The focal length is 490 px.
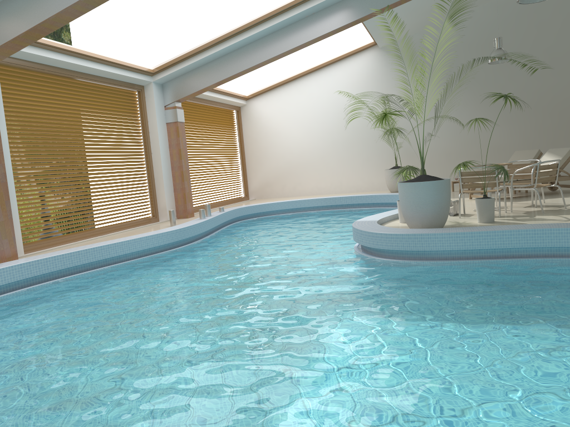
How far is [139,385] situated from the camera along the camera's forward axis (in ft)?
9.82

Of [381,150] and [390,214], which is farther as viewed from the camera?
[381,150]

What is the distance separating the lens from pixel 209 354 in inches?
134

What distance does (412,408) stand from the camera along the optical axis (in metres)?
2.43

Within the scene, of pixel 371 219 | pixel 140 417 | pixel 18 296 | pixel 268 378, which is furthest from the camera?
pixel 371 219

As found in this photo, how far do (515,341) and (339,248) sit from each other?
13.2 feet

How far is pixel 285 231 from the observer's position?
31.3 ft

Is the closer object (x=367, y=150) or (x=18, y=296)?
(x=18, y=296)

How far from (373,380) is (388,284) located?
2121mm

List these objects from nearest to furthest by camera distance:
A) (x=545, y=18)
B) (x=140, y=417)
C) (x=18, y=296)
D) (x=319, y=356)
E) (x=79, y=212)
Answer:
(x=140, y=417) < (x=319, y=356) < (x=18, y=296) < (x=79, y=212) < (x=545, y=18)

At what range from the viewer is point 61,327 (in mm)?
4366

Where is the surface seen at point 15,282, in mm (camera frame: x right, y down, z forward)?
(-3370, 868, 6182)

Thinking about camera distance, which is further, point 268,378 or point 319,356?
point 319,356

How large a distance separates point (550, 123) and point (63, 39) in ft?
61.1

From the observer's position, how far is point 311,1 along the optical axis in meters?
9.46

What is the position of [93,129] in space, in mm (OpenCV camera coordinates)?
(-3693, -1618, 9534)

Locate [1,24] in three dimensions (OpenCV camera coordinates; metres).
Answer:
(-3.48, -2.32, 6.06)

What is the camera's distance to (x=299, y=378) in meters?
2.89

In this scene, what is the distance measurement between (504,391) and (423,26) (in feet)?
42.2

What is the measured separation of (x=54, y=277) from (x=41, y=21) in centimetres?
326

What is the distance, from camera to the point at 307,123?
15231mm

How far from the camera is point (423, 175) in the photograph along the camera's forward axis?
6.32 m

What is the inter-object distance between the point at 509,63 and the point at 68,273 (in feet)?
39.9
